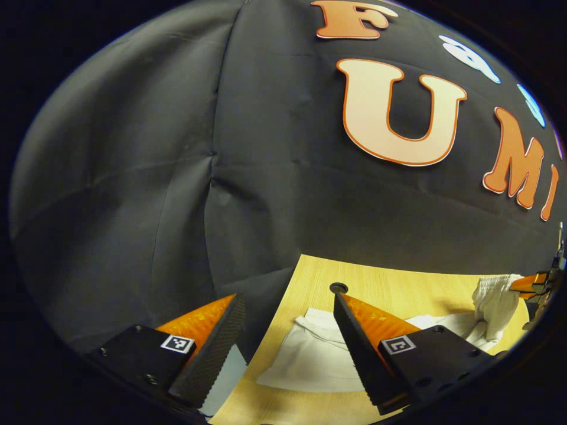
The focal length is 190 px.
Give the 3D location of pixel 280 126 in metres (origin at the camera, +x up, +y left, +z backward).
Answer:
(0.211, 0.007, -0.371)

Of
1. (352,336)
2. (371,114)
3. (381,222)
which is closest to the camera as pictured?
(352,336)

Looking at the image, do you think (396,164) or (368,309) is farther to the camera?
(396,164)

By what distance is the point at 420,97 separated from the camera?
237mm

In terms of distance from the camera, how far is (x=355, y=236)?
1.477 feet

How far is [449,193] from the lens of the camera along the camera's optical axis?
0.307 m

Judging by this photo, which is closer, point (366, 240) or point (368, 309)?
point (368, 309)

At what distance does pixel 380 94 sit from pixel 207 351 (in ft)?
1.485

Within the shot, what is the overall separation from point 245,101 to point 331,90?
0.191m

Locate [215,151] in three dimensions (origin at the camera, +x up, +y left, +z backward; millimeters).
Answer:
(169, 168, -422)

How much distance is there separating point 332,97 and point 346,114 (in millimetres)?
56

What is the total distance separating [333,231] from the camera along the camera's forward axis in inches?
18.09

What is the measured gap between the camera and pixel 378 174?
35.6cm

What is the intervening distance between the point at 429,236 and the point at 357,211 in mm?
216

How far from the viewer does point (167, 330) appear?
71 millimetres

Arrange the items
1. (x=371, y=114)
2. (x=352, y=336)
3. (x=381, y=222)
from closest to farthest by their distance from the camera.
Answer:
1. (x=352, y=336)
2. (x=371, y=114)
3. (x=381, y=222)

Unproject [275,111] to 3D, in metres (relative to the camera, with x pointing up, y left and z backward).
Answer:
(0.249, 0.019, -0.358)

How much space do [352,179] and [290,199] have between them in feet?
0.501

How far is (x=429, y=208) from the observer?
34.3 cm

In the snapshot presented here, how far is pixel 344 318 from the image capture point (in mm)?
103

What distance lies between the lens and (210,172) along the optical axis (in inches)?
17.67

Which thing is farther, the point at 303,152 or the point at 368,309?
the point at 303,152

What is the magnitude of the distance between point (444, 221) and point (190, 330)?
52.2 cm
